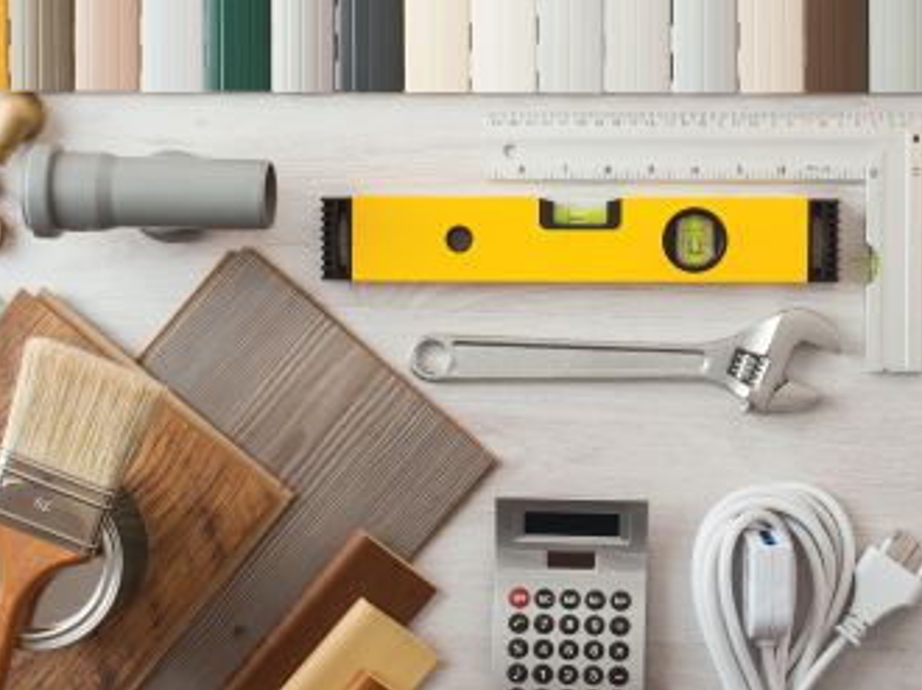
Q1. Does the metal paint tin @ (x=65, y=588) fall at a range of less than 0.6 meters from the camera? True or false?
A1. True

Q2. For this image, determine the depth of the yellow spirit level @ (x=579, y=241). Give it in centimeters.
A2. 48.5 centimeters

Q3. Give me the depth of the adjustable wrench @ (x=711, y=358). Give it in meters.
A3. 0.488 meters

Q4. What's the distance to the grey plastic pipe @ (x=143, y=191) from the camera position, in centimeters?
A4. 44.9 centimeters

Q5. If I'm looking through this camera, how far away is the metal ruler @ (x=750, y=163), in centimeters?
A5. 48.8 centimeters

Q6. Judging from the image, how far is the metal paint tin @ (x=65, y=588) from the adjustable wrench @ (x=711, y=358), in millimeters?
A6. 310 millimeters

